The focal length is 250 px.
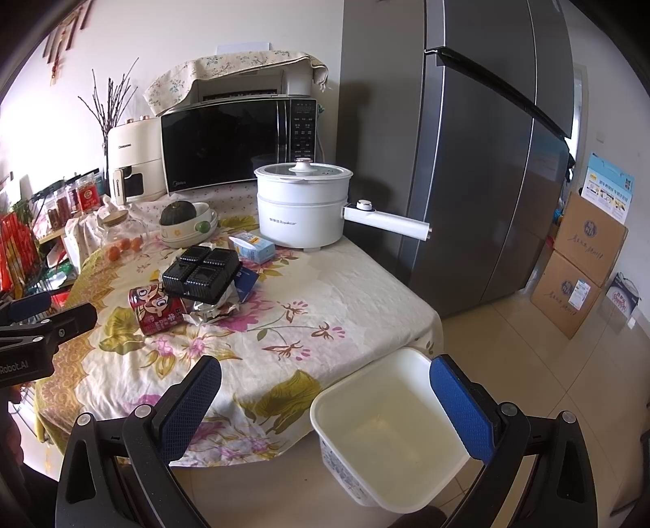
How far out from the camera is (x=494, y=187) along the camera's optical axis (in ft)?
1.769

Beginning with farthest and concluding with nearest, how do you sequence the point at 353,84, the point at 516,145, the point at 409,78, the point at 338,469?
the point at 353,84 > the point at 516,145 > the point at 409,78 > the point at 338,469

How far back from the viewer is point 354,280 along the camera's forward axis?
0.488m

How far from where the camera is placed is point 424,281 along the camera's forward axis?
0.648 meters

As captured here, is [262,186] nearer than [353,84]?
Yes

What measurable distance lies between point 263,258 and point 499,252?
0.760 m

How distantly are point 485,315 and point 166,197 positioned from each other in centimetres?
124.1

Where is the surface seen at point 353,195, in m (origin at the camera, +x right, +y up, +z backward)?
(0.095, 0.324, -0.854)

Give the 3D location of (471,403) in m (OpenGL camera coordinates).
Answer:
(0.051, -0.042, -0.071)

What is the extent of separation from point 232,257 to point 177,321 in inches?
5.58

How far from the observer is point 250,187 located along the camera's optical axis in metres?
0.698

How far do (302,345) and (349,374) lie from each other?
8.5 cm

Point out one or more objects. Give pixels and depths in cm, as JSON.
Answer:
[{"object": "black plastic tray", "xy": [201, 274], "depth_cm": 34.8}, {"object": "small blue-white carton", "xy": [252, 246], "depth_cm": 51.1}, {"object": "white bin", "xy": [386, 427], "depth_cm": 50.2}, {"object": "fridge", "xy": [467, 142], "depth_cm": 43.7}]

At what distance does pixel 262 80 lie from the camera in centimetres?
53.0

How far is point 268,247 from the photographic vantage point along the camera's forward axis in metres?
0.518

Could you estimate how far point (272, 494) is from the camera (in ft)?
1.250

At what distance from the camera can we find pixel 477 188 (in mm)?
522

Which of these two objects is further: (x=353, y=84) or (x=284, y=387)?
(x=353, y=84)
